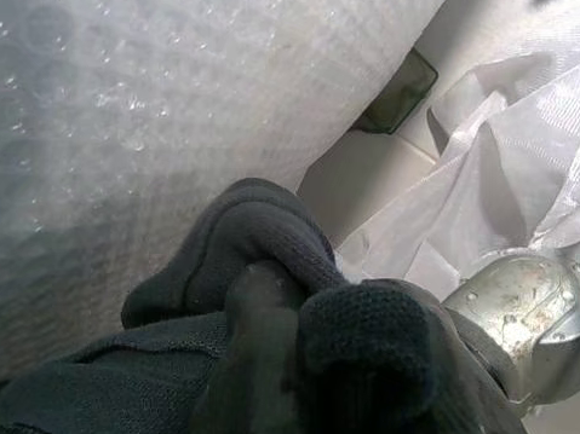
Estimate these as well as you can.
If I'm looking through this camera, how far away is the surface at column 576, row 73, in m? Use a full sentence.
The range from the camera to the surface at column 576, row 73 is 0.360 m.
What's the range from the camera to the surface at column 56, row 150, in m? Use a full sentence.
The surface at column 56, row 150 has a depth from the camera of 0.108 m.
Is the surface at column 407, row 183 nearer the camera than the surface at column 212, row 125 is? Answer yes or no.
No
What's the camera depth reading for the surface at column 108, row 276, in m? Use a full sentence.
Along the camera's viewing axis, the surface at column 108, row 276 is 0.173 m out.
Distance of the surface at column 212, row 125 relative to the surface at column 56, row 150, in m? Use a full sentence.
In the real scene, the surface at column 56, row 150 and the surface at column 212, row 125 are separated by 0.053 m, point to point.
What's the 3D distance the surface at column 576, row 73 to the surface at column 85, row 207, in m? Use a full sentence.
distance from the surface at column 576, row 73 to the surface at column 85, row 207 is roughly 0.366 m
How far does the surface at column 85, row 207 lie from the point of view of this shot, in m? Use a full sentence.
Measured from the camera, the surface at column 85, row 207 is 0.131 m away.
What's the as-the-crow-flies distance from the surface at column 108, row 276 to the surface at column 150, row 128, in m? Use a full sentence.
The real-world distance between the surface at column 108, row 276 and the surface at column 150, row 128 is approximately 0.069 m.
